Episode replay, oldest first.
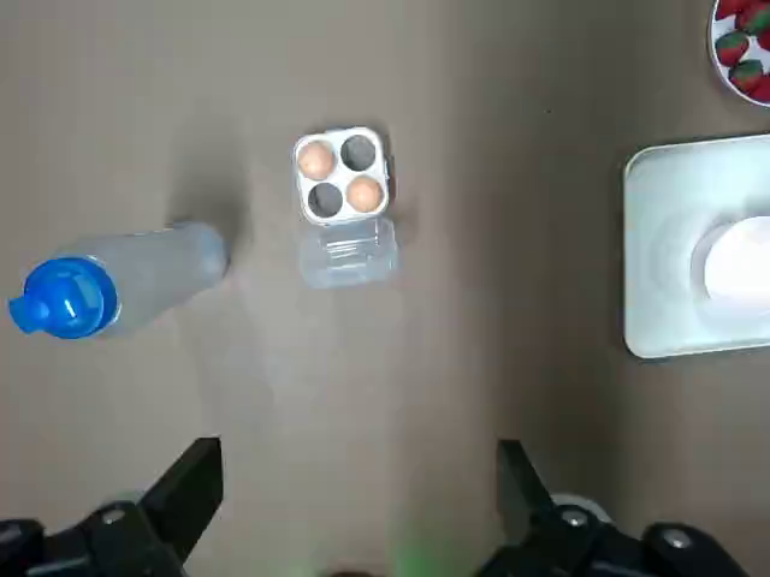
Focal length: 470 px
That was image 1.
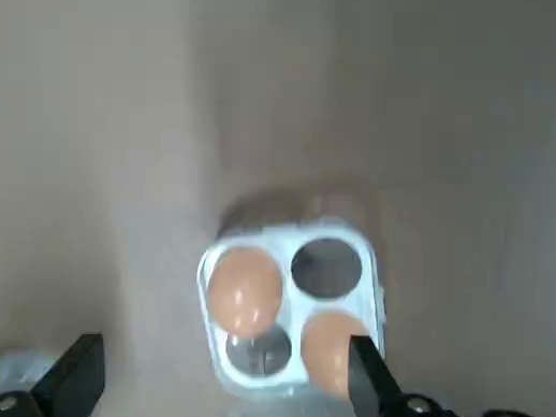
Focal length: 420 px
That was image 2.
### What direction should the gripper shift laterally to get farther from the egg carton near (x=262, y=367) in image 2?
left

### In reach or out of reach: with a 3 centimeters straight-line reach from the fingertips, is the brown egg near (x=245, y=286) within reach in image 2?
nope

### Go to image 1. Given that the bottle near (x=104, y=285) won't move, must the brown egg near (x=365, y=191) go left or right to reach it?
left

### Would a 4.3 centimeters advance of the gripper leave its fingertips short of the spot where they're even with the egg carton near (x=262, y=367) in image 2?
yep

